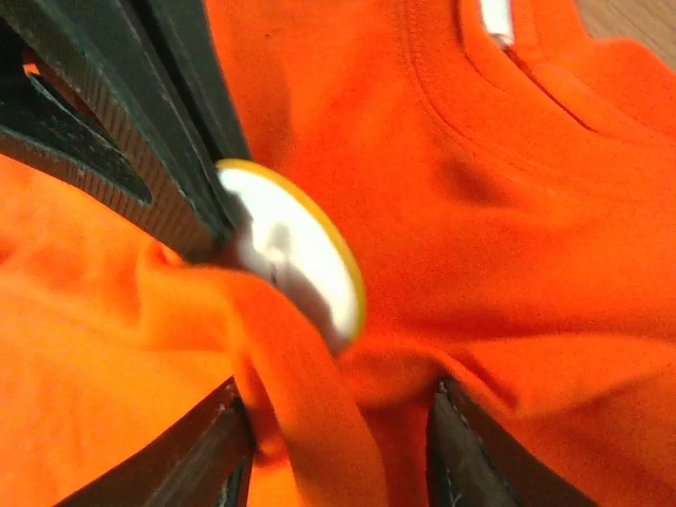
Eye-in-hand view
**Question:** What's the range from the camera to the surface at (35,450)? Use a full sentence.
**Answer:** The camera sees the surface at (35,450) at a depth of 13.4 cm.

**Question:** depth of the surface at (254,133)
Use a full sentence.
**Answer:** Measured from the camera, the surface at (254,133) is 14.6 cm away.

**Question:** Estimate the true distance between the surface at (301,346) and the surface at (229,446). Use a full sentence.
**Answer:** The vector from the surface at (301,346) to the surface at (229,446) has a length of 2.5 cm.

**Question:** How long would a straight line from the surface at (35,450) to the surface at (206,262) be? Use a full sentence.
**Answer:** Taking depth into account, the surface at (35,450) and the surface at (206,262) are 10.9 cm apart.

**Question:** How far away from the viewer does the surface at (229,446) sit? Use a full sentence.
**Answer:** The depth of the surface at (229,446) is 7.7 cm.

**Question:** Distance, the surface at (254,133) to the surface at (20,238)? Use a full sentence.
**Answer:** The direct distance between the surface at (254,133) and the surface at (20,238) works out to 9.9 cm.

